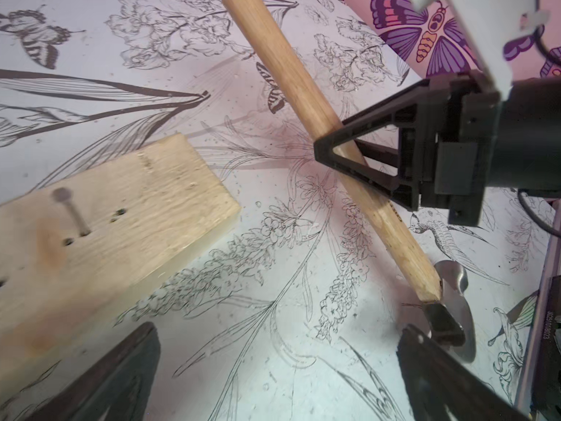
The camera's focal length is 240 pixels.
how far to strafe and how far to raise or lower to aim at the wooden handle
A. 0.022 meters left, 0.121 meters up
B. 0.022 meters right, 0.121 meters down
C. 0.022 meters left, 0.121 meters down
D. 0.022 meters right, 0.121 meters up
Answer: A. 0.022 meters left, 0.121 meters up
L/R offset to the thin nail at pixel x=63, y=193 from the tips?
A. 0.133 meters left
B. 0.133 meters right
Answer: A. 0.133 meters left
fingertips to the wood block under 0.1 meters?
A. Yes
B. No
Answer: B. No
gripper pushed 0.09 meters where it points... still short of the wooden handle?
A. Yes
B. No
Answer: A. Yes
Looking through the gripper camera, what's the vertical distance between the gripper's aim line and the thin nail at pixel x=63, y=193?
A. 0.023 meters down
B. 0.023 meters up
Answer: B. 0.023 meters up
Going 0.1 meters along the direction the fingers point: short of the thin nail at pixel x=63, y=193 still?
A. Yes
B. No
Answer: B. No
